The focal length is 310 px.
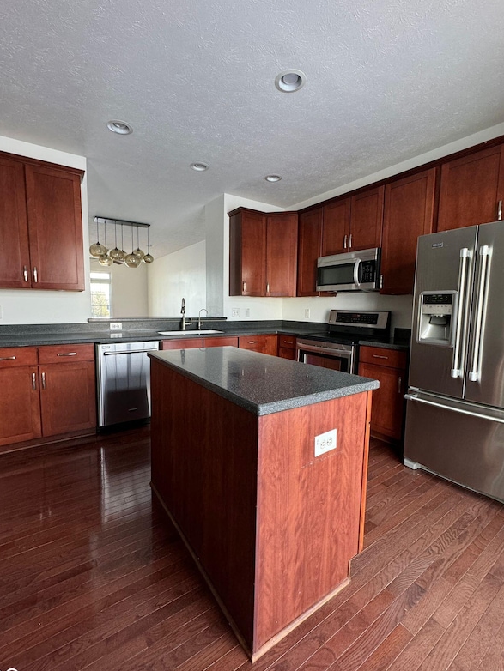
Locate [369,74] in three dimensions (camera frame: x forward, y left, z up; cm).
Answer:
(188, -70, 157)

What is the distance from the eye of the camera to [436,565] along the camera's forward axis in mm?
1530

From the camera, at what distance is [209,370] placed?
1406 millimetres

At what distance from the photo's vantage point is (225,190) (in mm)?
3898

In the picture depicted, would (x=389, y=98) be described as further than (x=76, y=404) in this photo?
No

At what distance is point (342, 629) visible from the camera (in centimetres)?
120

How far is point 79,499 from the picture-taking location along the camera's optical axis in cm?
196

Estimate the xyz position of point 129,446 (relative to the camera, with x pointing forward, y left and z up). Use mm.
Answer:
(2711, 1074, -969)

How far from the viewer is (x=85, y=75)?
188cm

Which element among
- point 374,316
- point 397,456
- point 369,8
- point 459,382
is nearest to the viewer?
point 369,8

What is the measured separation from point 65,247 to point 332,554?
313 cm

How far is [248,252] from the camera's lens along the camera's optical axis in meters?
3.93

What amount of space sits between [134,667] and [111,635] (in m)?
0.16

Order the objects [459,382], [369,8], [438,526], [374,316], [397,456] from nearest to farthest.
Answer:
[369,8] < [438,526] < [459,382] < [397,456] < [374,316]

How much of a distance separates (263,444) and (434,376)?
182cm

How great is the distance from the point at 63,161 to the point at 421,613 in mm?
4100

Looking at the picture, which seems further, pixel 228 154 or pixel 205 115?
pixel 228 154

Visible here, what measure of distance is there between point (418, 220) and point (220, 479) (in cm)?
271

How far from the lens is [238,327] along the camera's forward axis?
14.1 feet

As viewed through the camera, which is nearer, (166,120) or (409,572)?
(409,572)

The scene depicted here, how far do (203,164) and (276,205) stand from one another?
5.28ft

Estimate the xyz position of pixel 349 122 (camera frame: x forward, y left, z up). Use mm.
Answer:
(2390, -737, 1628)

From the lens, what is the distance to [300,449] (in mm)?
1095
